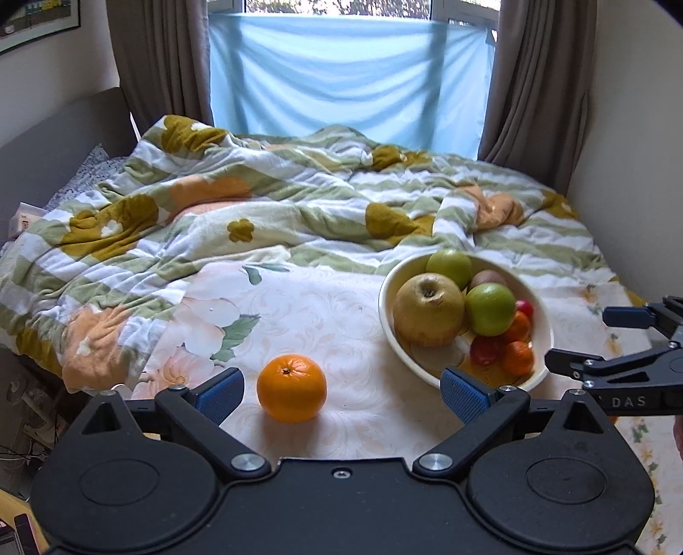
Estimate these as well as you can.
what is distance of pixel x=364, y=90 to the camera
Answer in millimeters. No need to be exact. Just the number.
1219
whats closer to the camera pixel x=448, y=311 or pixel x=495, y=89
pixel x=448, y=311
closest to cam between pixel x=576, y=179 and pixel x=118, y=270?
pixel x=118, y=270
Find which of pixel x=214, y=454 and pixel x=393, y=301 lies farther from the camera.
pixel x=393, y=301
Estimate the real-world distance between pixel x=214, y=454 and pixel x=118, y=270. Answer in millimeters. No need to be exact. Just the number.
800
